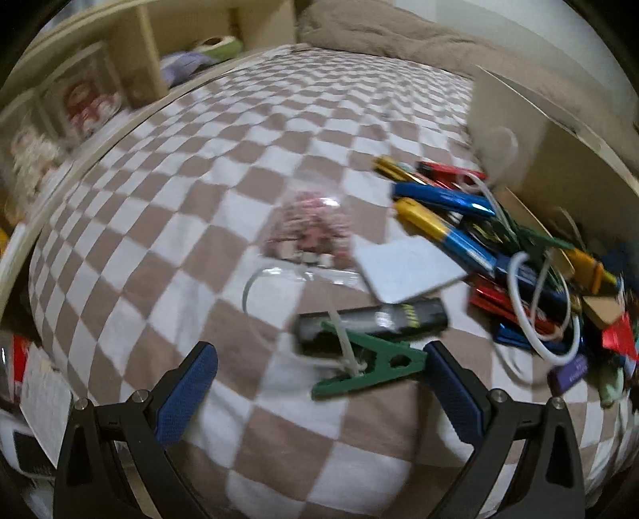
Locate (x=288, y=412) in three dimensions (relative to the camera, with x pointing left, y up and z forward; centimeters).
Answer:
(1.2, -6.1, 9.5)

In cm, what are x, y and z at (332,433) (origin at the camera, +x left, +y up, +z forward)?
(-0.7, -7.0, 9.1)

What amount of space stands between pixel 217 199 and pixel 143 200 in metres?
0.084

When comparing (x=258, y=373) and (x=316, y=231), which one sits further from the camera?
(x=316, y=231)

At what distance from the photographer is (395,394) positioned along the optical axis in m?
0.100

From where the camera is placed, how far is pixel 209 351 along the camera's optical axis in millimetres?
99

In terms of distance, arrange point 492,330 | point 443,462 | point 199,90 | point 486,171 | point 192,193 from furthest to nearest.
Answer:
point 199,90
point 486,171
point 192,193
point 492,330
point 443,462

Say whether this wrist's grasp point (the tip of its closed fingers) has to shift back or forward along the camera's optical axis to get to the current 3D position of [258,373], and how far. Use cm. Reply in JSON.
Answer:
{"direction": "back", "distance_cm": 2.7}

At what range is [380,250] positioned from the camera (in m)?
0.144

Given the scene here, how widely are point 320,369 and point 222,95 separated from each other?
1.520 ft

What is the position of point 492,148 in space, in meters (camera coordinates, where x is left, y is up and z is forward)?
(-0.192, 0.138, 0.192)

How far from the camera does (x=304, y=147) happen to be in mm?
214

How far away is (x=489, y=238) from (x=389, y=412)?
0.440ft

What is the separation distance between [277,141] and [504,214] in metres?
0.219

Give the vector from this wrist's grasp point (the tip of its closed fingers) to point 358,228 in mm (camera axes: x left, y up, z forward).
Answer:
(-28, 64, 28)

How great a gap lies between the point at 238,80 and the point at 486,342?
0.604 metres

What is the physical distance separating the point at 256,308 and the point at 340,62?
0.711 m

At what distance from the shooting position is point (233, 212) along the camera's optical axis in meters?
0.160

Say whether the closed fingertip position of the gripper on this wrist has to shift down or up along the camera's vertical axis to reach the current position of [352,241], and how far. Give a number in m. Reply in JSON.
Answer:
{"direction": "up", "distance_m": 0.055}

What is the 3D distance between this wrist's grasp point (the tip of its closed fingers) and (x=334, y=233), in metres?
0.059

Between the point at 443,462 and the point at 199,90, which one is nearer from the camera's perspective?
the point at 443,462

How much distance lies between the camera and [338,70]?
44.0 cm

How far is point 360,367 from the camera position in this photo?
4.01 inches

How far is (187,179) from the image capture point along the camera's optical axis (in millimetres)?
186

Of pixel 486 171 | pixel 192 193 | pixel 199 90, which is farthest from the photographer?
pixel 199 90

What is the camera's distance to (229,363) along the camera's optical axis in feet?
0.345

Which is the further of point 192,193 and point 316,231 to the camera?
point 192,193
